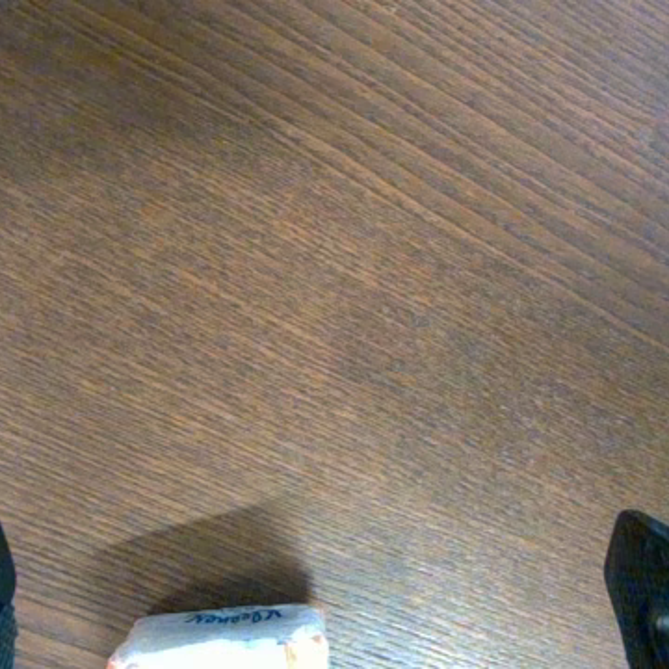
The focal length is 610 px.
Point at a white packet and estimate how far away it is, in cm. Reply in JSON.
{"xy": [248, 638], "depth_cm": 14.9}
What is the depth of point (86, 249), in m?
0.162
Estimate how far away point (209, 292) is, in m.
0.166
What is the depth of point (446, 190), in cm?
17.4
